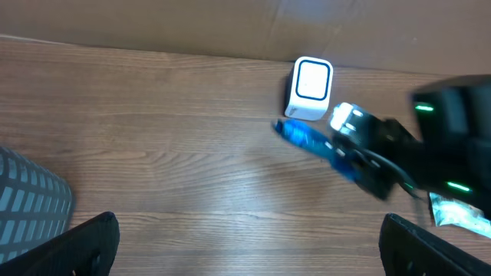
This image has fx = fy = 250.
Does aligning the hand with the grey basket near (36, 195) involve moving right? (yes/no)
No.
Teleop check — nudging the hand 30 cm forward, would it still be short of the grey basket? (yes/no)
No.
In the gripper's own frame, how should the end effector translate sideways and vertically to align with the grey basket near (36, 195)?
Left: 28.4 cm and down: 14.3 cm.
